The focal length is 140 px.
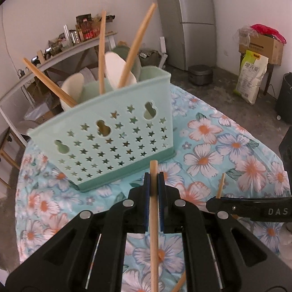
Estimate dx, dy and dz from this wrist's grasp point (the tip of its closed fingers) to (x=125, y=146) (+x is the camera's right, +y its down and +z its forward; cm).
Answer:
(-3.6, -3.1, 5.7)

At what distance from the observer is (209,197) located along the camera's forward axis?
0.173 m

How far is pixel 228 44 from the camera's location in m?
1.331

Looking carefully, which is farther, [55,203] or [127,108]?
[55,203]

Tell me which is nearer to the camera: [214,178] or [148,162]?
[214,178]

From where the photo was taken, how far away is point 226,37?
126.9 cm

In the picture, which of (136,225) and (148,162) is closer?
(136,225)

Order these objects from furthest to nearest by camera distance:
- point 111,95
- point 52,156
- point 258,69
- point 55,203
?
point 258,69 → point 55,203 → point 52,156 → point 111,95

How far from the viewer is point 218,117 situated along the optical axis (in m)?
0.270

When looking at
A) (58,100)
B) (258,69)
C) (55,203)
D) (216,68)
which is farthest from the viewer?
(216,68)

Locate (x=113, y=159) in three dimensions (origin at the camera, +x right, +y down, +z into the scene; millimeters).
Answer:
(-47, 19, 196)

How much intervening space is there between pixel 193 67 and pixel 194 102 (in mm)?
1383

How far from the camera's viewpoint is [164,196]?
0.088 metres

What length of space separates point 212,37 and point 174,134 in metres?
2.105

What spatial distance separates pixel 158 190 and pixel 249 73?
145.5 cm

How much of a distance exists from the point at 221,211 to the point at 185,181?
131mm

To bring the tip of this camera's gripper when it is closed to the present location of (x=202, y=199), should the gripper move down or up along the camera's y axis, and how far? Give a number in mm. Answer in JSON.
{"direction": "down", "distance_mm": 44}

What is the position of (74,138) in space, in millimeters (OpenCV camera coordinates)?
(-85, -9, 148)

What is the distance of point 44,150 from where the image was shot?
0.460 feet

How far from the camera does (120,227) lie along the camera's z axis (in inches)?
2.47

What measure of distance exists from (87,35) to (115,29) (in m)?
0.871

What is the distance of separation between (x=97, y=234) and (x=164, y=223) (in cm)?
4.0

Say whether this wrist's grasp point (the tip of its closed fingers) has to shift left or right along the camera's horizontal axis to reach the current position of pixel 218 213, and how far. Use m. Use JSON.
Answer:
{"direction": "right", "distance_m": 0.034}

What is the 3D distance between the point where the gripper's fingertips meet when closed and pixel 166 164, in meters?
0.097

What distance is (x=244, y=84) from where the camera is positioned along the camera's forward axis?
99.6cm

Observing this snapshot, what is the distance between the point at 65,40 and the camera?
2.805 feet

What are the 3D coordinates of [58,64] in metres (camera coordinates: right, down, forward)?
(-1.261, -1.136, 1.415)
